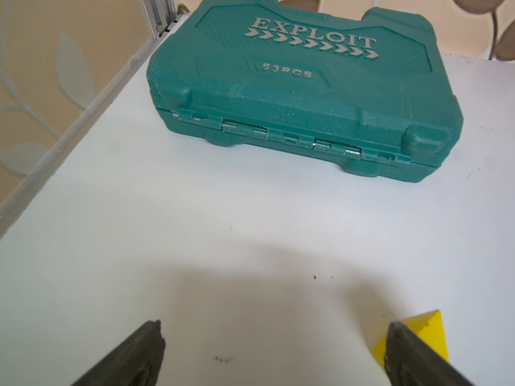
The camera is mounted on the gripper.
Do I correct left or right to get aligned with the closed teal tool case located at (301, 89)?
right
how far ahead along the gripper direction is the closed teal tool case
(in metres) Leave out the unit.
0.12
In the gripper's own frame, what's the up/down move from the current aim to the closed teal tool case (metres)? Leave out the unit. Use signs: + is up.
0.08
